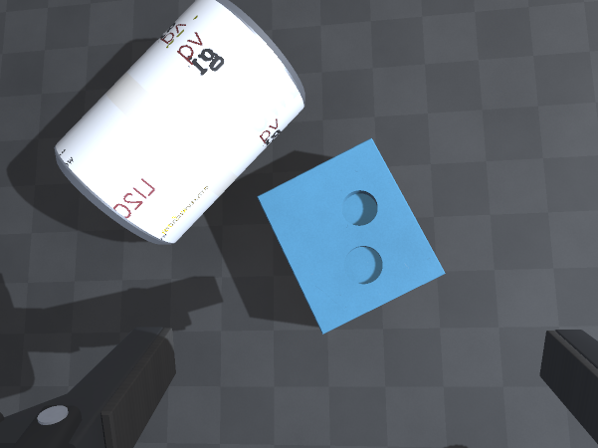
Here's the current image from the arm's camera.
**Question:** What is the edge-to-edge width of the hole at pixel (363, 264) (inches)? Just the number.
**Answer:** 0.7

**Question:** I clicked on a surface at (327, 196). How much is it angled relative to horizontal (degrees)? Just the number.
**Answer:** 0

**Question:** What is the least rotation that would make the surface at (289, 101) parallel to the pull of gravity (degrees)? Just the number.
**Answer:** 13

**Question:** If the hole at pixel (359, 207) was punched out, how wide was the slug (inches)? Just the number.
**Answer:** 0.7

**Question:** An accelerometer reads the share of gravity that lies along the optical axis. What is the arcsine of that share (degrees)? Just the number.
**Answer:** 77

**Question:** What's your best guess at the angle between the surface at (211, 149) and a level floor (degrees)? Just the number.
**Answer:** 55

